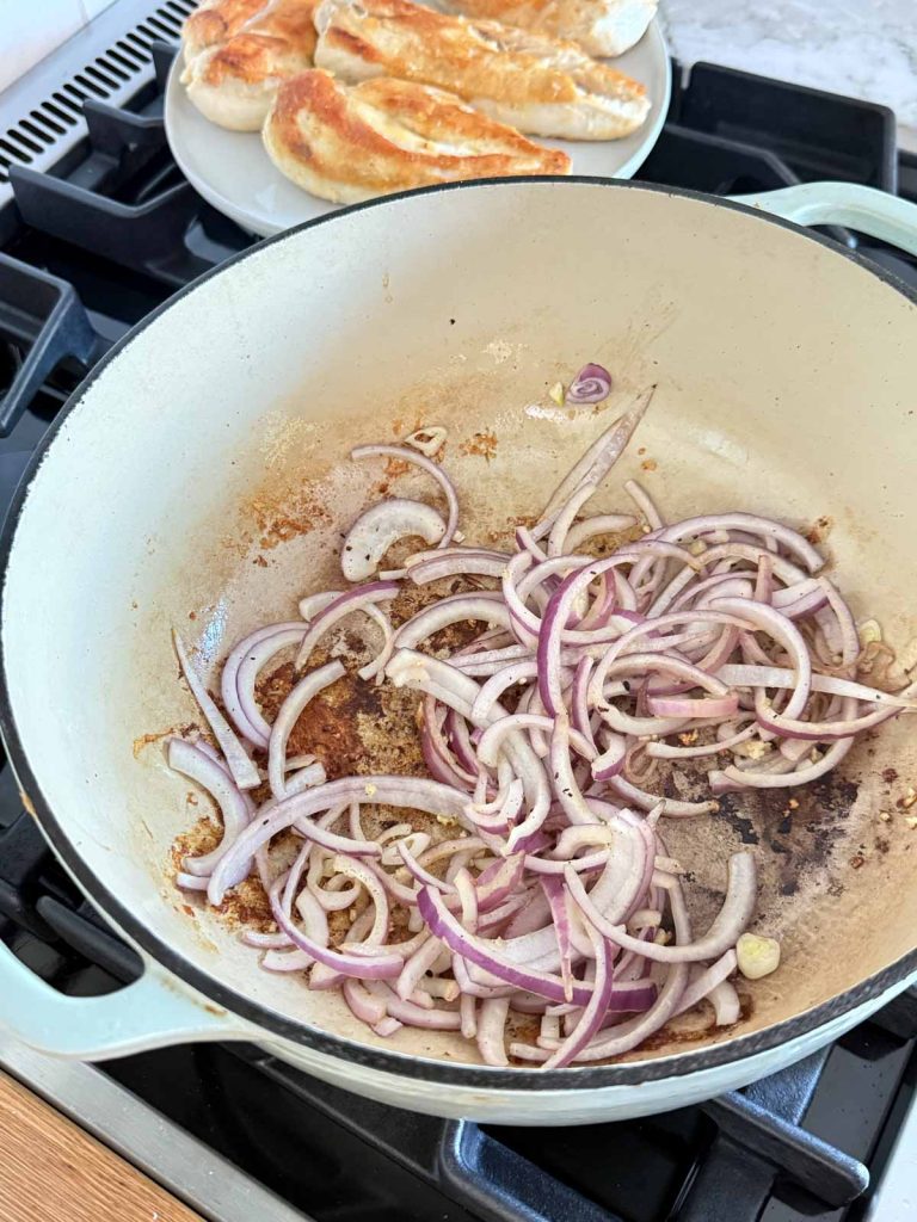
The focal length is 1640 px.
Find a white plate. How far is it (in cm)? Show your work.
Pixel: (289, 204)
Edges: (183, 171), (666, 109)
Size in pixels = sqrt((666 - 183)**2 + (171 - 109)**2) = 487 px
Actual size ~ 22.0 cm
Distance = focal length * actual size / size in pixels = 1640 * 22.0 / 487 = 74.1 cm
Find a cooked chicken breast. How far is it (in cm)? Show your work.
Pixel: (391, 139)
Edges: (265, 125), (568, 158)
Size in pixels = sqrt((568 - 265)**2 + (158 - 125)**2) = 305 px
Actual size ~ 13.1 cm
Distance = focal length * actual size / size in pixels = 1640 * 13.1 / 305 = 70.4 cm
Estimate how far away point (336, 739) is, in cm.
64.1
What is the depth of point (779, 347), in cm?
65.0
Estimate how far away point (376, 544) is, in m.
0.679
